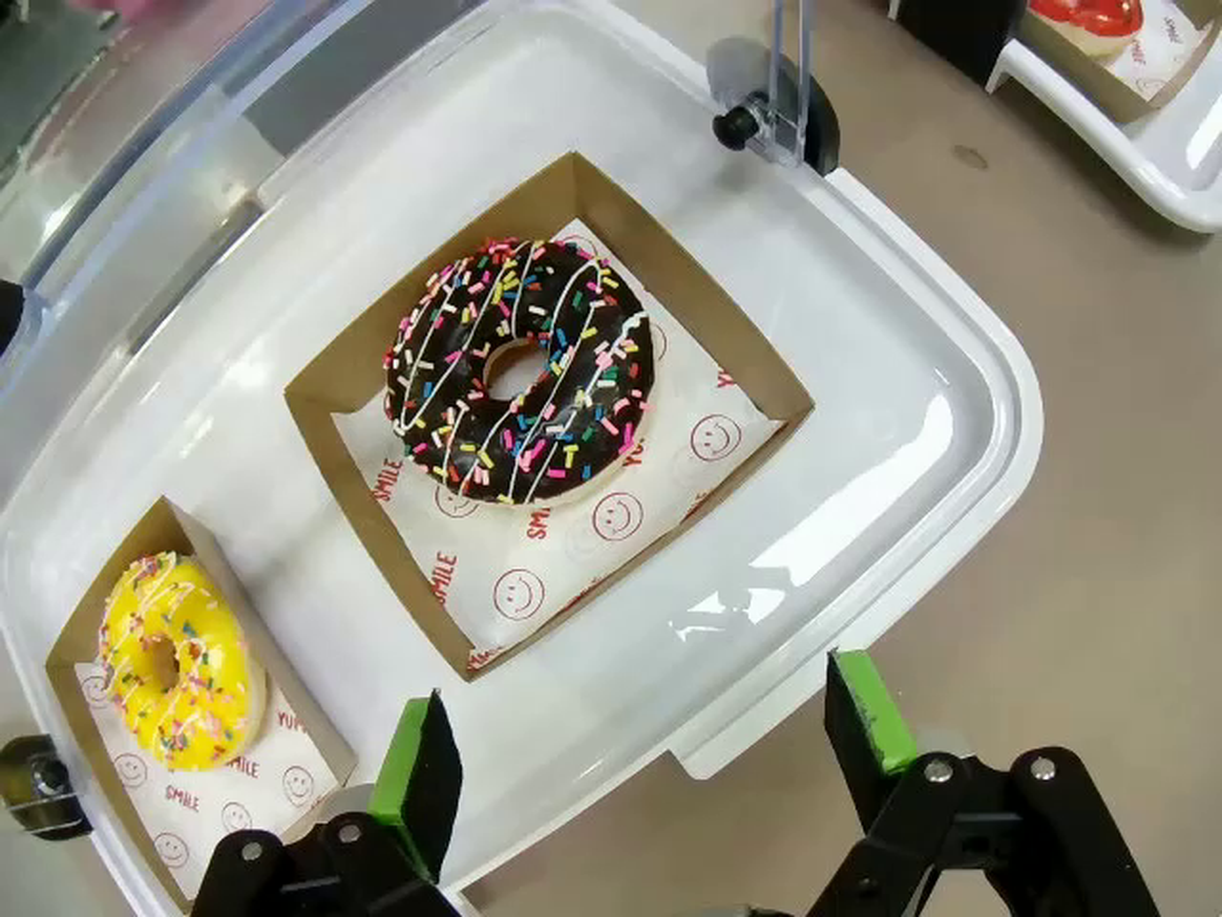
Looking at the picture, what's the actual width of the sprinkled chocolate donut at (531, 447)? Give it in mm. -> Somewhere near 89 mm.
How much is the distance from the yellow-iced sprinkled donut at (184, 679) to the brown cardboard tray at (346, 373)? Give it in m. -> ~0.138 m
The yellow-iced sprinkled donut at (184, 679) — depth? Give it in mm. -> The yellow-iced sprinkled donut at (184, 679) sits about 227 mm away.
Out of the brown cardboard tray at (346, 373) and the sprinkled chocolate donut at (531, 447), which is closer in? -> Pretty sure it's the sprinkled chocolate donut.
